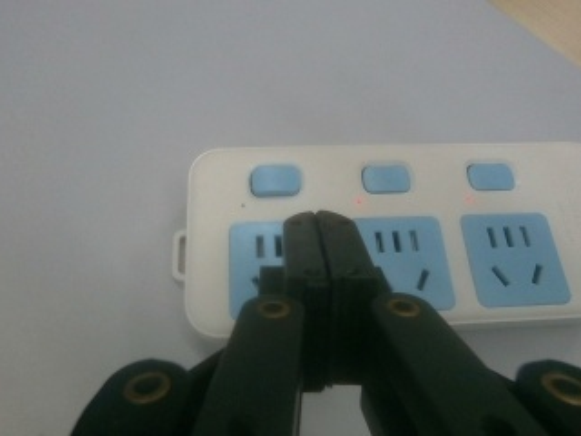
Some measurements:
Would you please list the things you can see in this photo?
I can see a power strip with switches and sockets, a gripper's jaws, and a plain surface underneath.
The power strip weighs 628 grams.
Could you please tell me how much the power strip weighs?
628 grams
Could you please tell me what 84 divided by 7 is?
12
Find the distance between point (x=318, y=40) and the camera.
21.4 cm.
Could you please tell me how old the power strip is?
I'm afraid I can't tell the power strip's age from the photo.
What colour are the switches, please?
Light blue
